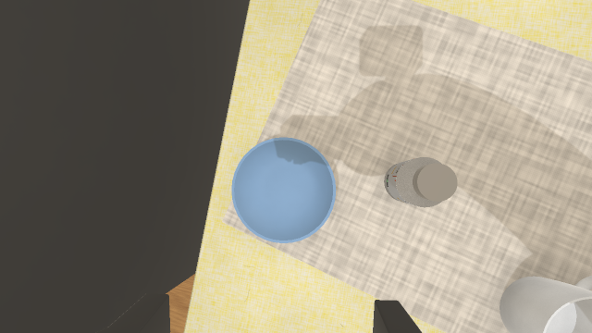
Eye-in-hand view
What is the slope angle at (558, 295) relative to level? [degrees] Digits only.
87
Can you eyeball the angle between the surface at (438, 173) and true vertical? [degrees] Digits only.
90
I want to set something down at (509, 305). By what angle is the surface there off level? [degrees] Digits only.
82
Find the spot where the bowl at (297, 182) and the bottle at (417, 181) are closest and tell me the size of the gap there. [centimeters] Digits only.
5.5
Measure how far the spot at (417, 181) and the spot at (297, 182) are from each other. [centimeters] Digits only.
14.3
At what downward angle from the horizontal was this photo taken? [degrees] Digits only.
82
